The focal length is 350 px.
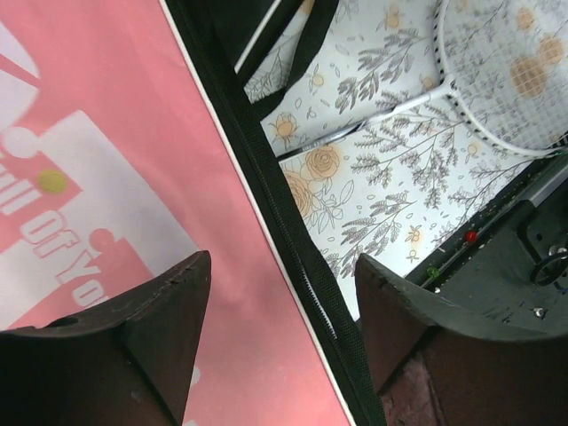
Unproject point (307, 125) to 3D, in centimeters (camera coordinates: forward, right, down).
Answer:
(26.8, 1.7, -7.0)

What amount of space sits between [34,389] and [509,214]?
0.350m

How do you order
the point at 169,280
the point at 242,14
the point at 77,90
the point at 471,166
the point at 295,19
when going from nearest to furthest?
the point at 169,280 → the point at 77,90 → the point at 242,14 → the point at 295,19 → the point at 471,166

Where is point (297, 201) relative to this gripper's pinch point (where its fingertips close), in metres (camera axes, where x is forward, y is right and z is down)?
(0.113, 0.011, -0.030)

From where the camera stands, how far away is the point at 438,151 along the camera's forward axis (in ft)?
0.960

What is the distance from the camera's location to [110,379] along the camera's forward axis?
67 mm

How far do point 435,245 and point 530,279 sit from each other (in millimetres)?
96

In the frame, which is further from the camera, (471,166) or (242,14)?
(471,166)

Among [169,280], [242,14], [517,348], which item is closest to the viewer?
[517,348]

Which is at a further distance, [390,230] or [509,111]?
[509,111]

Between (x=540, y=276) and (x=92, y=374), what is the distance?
13.71 inches

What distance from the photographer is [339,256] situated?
26.7 cm

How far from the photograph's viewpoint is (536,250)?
29.7 cm

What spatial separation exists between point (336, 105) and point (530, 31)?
214 mm

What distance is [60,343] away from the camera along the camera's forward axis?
0.052m

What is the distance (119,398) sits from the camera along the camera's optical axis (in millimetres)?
71

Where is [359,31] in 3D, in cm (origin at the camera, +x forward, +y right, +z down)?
(28.4, 6.2, -15.3)

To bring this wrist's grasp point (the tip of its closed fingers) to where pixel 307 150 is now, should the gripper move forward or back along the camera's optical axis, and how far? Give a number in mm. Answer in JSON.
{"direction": "forward", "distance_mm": 107}

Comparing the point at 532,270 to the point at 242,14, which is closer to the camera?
the point at 242,14

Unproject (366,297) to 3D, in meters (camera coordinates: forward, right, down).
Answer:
(0.127, 0.030, 0.030)

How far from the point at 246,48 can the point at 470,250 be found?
0.804 feet

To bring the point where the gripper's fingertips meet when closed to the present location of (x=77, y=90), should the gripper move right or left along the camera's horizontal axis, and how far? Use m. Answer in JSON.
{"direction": "left", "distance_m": 0.117}

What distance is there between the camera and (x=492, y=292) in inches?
11.49

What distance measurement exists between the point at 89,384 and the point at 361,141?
254 millimetres

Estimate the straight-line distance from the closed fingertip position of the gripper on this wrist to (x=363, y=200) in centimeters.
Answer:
14.4

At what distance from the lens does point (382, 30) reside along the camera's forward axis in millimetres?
289

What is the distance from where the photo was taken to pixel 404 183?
283 mm
